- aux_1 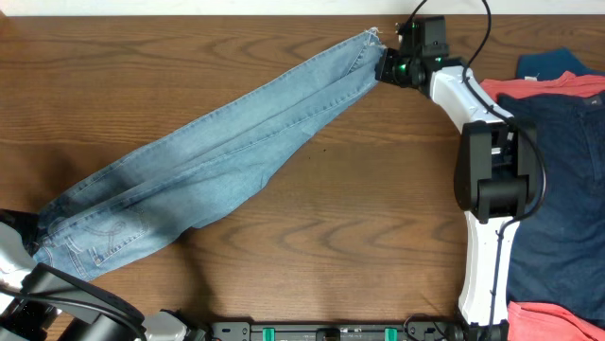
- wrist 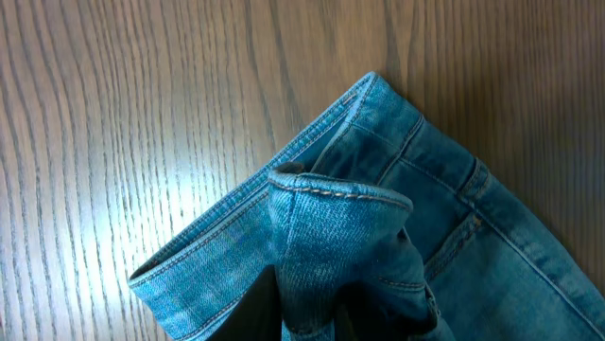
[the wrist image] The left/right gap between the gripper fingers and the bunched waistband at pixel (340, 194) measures 0.9cm right.
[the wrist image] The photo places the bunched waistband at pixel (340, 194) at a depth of 7.3cm.
